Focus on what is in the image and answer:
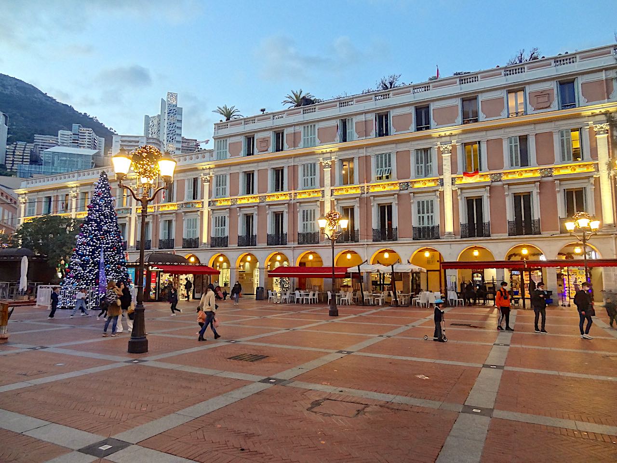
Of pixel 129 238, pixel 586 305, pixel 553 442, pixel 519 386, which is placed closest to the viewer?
pixel 553 442

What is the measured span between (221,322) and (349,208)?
16193mm

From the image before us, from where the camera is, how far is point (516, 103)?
85.7ft

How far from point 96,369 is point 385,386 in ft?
19.1

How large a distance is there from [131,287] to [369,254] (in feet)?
53.2

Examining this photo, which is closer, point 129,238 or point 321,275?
point 321,275

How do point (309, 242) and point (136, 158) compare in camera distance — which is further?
point (309, 242)

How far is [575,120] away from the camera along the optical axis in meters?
24.3

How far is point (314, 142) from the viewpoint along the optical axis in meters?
31.6

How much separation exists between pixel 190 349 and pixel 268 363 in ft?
9.04

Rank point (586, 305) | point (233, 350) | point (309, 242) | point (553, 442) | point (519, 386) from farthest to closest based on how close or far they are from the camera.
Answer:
point (309, 242), point (586, 305), point (233, 350), point (519, 386), point (553, 442)

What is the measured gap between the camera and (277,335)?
499 inches

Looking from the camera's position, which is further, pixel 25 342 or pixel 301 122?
pixel 301 122

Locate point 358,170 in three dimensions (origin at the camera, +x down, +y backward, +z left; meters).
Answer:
(-4.56, -29.80, -3.77)

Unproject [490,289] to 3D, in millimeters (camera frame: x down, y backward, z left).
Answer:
(3928, -26938, -12337)

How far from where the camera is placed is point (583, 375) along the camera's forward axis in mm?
7590

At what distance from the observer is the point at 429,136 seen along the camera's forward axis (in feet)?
91.3

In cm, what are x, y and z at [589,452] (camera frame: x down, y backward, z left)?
(241, -435, -306)

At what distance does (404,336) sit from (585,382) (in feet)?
18.7

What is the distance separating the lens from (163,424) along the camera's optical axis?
5.17 meters

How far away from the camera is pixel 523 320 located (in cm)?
1695

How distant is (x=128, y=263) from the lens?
29438 mm

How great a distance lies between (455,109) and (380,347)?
72.1 feet
